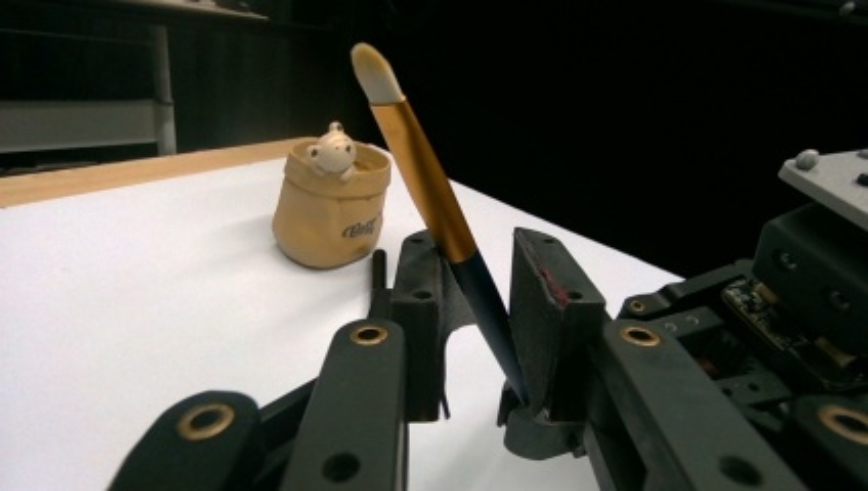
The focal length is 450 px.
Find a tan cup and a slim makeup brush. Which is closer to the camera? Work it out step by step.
Tan cup: pixel (326, 224), depth ≈ 31.2 cm
Slim makeup brush: pixel (453, 240), depth ≈ 10.2 cm
Compare the depths: 10.2 < 31.2
Answer: slim makeup brush
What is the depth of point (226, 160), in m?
0.504
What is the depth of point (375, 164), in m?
0.354
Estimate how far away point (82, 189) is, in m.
0.375
